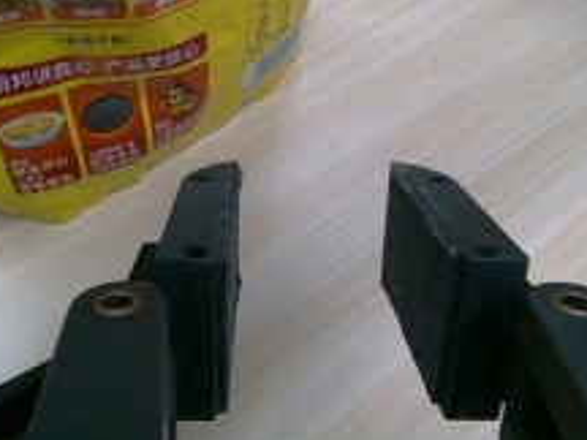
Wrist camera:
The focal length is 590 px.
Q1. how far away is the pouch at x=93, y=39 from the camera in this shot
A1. Looks like 4.9 inches.

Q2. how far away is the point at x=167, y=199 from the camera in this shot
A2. Looks like 6.7 inches.

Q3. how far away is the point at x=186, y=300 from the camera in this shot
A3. Looks like 3.1 inches.

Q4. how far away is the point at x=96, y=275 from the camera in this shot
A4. Looks like 6.0 inches.

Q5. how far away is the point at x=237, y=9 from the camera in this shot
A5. Looks like 5.6 inches.

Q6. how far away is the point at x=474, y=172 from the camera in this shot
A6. Looks like 7.4 inches.

